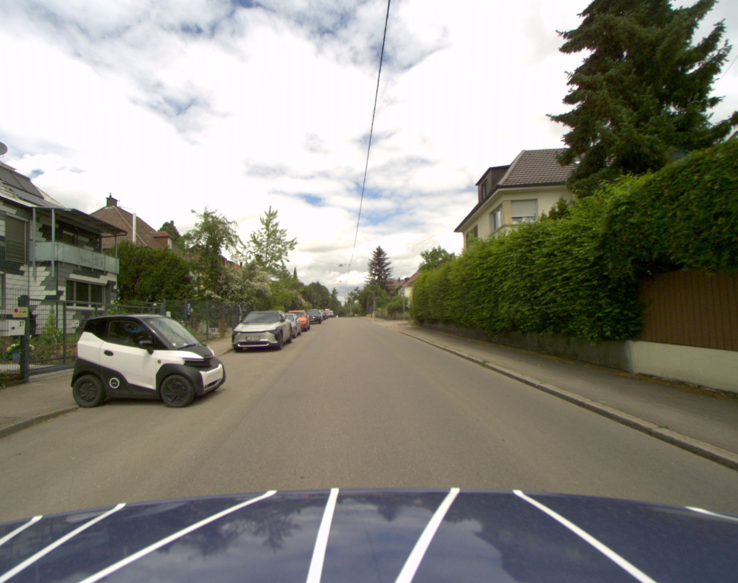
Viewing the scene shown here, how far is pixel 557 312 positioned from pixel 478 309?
4.40 metres

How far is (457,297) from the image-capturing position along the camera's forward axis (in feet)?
48.6

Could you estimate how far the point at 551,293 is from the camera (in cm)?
874

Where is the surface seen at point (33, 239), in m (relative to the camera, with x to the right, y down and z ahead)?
(-16.26, -2.51, 15.87)

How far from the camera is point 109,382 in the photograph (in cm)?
535

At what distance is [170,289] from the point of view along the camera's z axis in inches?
926

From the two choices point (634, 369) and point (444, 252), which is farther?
point (444, 252)

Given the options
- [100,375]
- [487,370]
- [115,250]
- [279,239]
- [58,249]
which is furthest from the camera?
[279,239]

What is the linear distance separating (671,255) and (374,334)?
1786 centimetres

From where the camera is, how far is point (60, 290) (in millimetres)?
16153

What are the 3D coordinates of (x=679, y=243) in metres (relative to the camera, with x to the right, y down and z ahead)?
(4.34, -0.66, 5.53)

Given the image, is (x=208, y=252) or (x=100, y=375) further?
(x=208, y=252)

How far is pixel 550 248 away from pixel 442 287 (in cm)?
839

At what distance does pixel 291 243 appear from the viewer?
32.4m

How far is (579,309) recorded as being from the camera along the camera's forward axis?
8166mm

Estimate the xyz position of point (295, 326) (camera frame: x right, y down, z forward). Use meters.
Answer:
(-4.14, 1.98, 19.29)

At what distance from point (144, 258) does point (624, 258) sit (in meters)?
26.3

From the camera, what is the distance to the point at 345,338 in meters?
19.7

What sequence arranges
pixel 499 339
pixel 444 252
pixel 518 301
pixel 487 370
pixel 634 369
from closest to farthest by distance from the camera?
pixel 634 369 < pixel 487 370 < pixel 518 301 < pixel 499 339 < pixel 444 252

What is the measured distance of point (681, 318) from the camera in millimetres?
6337

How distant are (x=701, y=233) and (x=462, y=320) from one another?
9.81 meters

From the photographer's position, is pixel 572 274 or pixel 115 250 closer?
pixel 572 274

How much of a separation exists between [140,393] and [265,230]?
2863 centimetres
